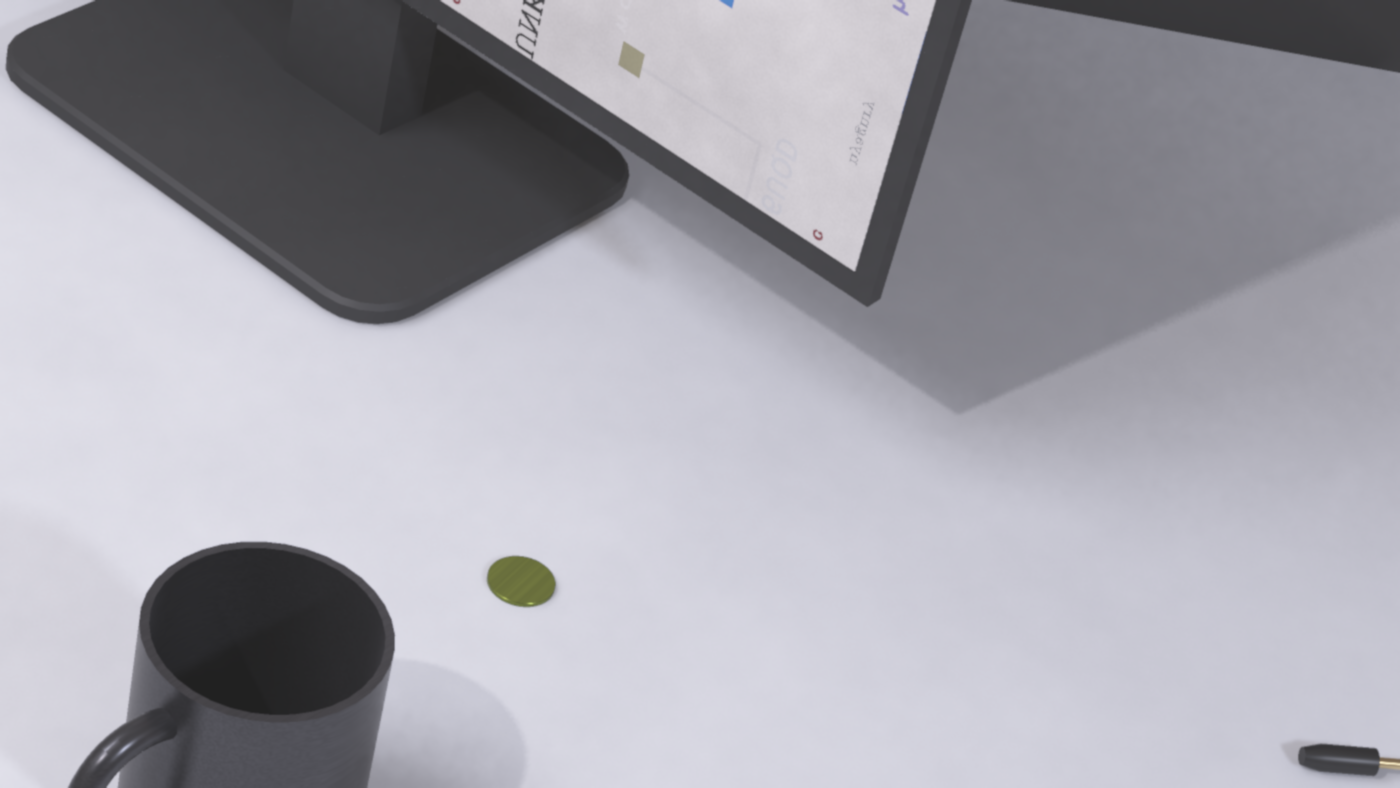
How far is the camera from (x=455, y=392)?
118.5 cm

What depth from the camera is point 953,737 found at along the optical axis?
1098mm

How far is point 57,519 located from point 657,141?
260mm

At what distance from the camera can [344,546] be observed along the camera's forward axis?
1109mm

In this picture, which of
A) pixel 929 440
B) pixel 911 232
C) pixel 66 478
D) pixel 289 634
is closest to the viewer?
pixel 289 634

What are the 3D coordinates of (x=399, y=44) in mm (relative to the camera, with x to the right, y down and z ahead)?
(-120, -139, 1258)

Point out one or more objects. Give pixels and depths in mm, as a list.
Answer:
- plug [1345, 759]: 1117 mm

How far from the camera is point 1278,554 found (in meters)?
1.211

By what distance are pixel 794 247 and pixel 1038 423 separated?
0.151m

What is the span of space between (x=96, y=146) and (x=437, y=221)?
0.459 ft

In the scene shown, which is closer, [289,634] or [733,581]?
[289,634]

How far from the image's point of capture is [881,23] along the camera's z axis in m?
1.080

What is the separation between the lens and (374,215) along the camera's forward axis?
1.242m

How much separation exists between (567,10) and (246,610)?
29.3 centimetres

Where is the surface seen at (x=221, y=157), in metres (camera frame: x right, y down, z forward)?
(-0.189, -0.094, 1.250)

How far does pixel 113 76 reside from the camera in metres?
1.277

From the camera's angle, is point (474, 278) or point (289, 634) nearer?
point (289, 634)

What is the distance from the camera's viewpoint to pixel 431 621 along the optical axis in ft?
3.574
